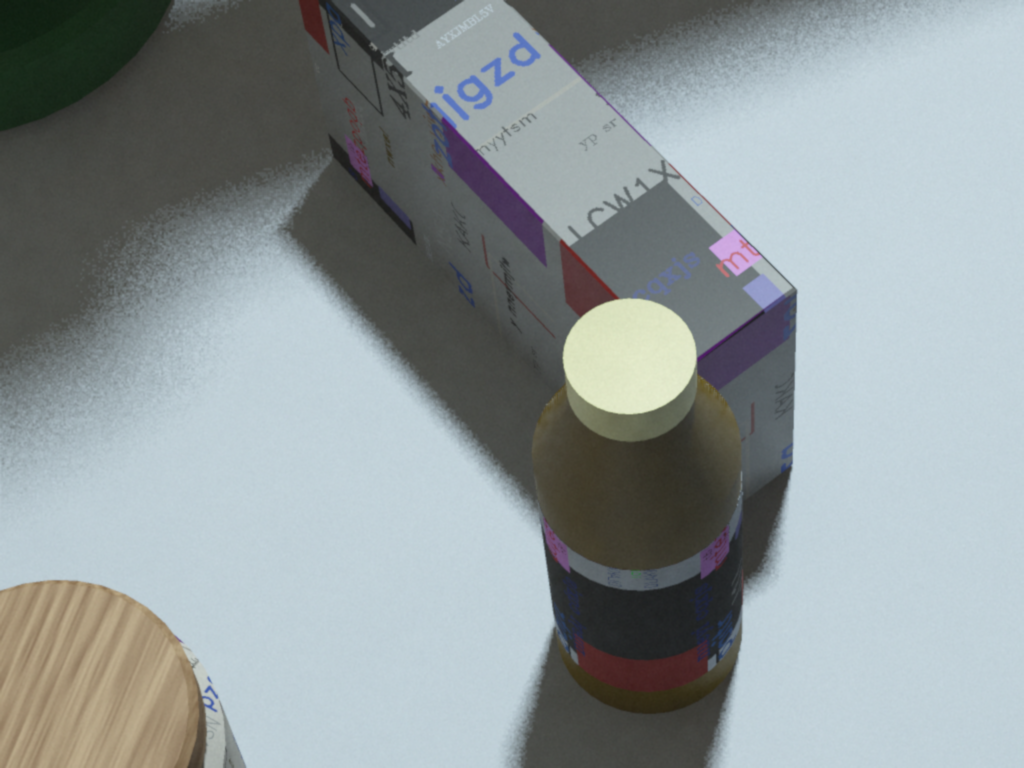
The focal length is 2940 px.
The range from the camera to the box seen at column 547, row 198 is 74.7 centimetres.
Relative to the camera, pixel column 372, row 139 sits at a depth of 82.6 centimetres.
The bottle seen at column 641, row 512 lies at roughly 68.4 centimetres from the camera.
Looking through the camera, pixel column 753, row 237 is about 84.9 centimetres away.
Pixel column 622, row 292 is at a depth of 73.2 centimetres.
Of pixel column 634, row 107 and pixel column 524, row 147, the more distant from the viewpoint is pixel column 634, row 107.
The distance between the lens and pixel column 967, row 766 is 76.5 centimetres.
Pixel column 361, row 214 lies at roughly 86.2 centimetres from the camera.
